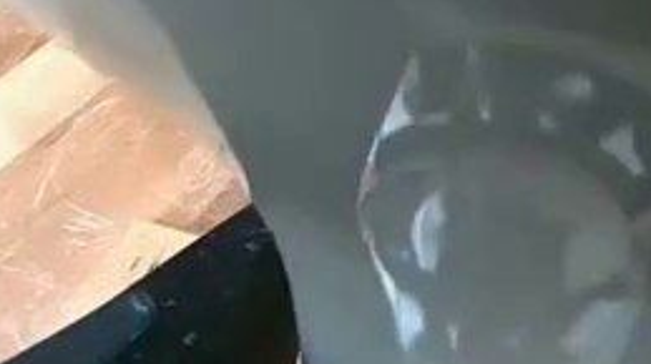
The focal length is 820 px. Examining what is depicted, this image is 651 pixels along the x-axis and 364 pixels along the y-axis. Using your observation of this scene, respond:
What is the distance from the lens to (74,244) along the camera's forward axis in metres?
0.264

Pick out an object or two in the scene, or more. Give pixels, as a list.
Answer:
- frosted bulb (506,81)

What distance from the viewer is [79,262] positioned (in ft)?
0.849

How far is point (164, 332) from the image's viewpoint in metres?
0.070

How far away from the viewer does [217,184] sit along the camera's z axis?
0.960 feet

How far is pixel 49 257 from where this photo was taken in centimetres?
26.0

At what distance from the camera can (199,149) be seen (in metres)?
0.308

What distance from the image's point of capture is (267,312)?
8.6 cm
